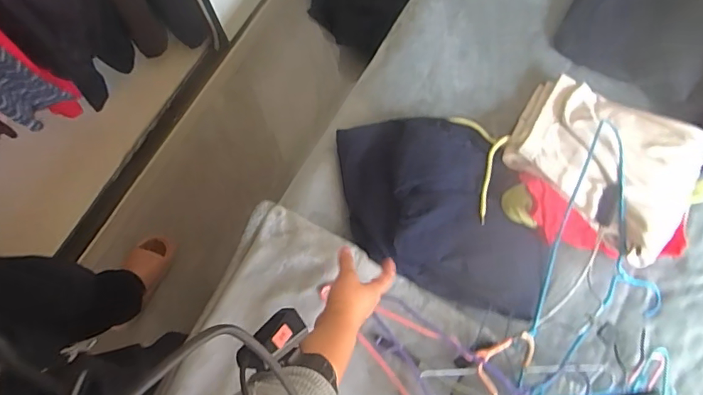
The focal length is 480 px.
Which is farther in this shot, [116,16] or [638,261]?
[116,16]

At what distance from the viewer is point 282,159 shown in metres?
1.39

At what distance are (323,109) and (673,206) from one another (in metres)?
0.91

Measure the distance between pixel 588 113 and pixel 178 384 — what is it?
803mm

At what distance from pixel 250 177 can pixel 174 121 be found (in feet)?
0.86

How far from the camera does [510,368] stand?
72.3 centimetres

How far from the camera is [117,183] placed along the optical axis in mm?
1251

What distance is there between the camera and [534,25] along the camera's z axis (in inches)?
35.17

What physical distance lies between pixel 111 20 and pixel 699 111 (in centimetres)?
119.9

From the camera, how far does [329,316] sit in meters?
0.51

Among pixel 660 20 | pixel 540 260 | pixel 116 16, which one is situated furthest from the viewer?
pixel 116 16

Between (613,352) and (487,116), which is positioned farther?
(487,116)

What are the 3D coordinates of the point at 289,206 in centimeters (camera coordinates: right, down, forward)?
(-10.6, 1.5, 81.0)

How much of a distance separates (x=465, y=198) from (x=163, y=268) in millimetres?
838

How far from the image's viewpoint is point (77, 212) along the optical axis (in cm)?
122.2

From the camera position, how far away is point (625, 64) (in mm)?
847

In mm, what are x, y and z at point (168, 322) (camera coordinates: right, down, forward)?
(-479, 327, 1224)

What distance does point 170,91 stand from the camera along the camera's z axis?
1257 millimetres

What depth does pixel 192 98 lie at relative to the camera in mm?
1265

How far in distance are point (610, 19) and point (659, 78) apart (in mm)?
141

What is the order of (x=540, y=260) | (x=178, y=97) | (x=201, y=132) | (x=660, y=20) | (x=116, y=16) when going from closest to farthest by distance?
(x=540, y=260) → (x=660, y=20) → (x=116, y=16) → (x=178, y=97) → (x=201, y=132)

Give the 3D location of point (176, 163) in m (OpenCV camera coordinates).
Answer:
(-0.515, -0.101, 1.382)

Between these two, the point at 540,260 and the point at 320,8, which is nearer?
the point at 540,260
